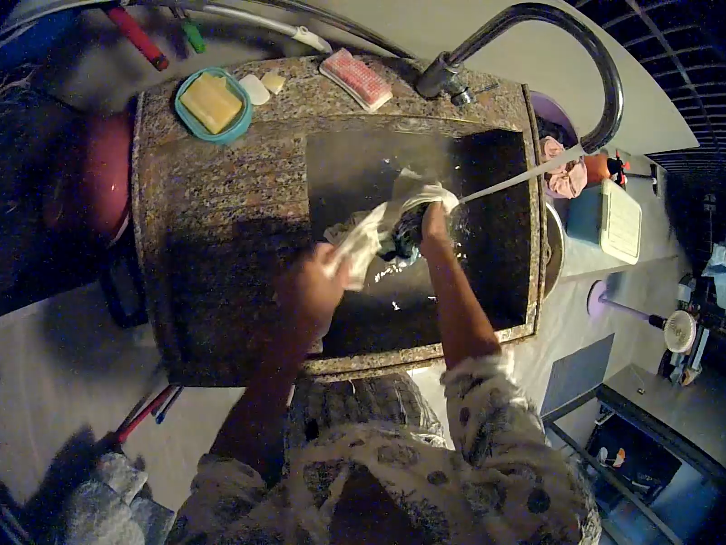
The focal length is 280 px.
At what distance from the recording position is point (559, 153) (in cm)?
71.7

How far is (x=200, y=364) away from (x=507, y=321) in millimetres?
664

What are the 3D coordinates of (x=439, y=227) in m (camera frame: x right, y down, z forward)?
(0.142, -0.083, 0.502)

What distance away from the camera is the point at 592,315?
65.44 inches

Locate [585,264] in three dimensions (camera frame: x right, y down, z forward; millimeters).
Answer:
(1067, -41, 1025)

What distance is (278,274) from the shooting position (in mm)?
493

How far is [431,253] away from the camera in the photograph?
487 millimetres

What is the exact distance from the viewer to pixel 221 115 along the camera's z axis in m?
0.351

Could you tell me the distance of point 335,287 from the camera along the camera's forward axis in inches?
16.20

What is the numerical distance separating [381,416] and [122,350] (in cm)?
61.6

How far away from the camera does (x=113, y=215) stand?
418 mm

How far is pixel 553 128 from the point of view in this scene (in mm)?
727

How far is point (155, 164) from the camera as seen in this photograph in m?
0.379

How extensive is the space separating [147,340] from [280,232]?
0.374 m

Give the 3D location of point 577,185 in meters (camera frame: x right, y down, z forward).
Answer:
(0.748, -0.301, 0.722)
